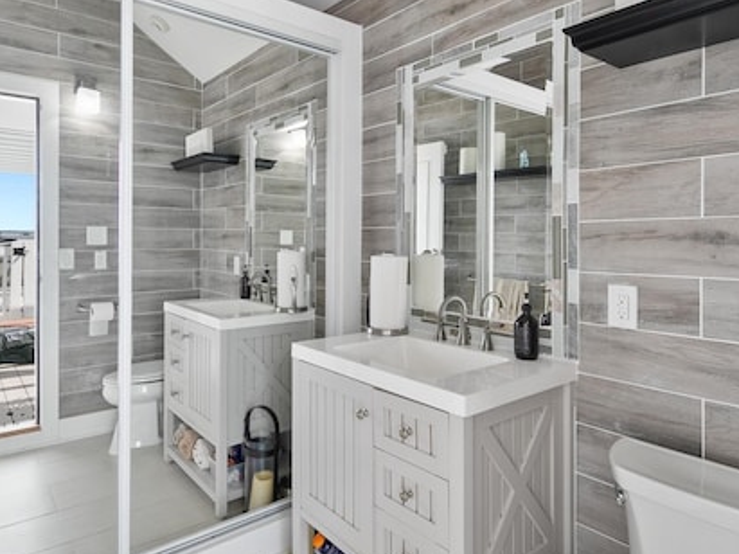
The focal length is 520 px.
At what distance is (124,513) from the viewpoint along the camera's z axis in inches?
74.2

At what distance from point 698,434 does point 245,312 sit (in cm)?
167

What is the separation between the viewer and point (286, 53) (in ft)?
7.65

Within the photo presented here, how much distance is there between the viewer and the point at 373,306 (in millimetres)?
2157

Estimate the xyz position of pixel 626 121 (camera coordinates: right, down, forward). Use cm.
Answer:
(75, -46, 155)

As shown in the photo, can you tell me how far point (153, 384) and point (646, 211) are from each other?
1.77 metres

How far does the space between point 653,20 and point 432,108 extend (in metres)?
1.02

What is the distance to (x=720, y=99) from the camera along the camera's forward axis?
4.51ft

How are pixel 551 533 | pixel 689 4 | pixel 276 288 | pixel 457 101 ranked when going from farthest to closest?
pixel 276 288 > pixel 457 101 > pixel 551 533 > pixel 689 4

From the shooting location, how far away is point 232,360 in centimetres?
223

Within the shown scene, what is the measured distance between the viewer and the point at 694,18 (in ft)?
3.90

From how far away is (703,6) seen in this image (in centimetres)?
114

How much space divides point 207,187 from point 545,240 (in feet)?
4.34

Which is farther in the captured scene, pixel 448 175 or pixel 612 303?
pixel 448 175

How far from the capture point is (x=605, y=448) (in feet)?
5.40

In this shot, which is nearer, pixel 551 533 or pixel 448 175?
pixel 551 533

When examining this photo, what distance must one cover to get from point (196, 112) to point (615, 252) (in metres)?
1.60

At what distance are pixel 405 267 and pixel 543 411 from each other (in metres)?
0.78

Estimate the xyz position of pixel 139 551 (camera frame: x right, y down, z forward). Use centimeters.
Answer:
(-85, 100, 193)

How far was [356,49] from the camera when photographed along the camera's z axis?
2.45 meters

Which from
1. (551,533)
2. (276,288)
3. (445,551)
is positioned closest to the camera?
(445,551)

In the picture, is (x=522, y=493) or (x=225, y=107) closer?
(x=522, y=493)

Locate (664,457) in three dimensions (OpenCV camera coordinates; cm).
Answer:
(75, 46, 142)
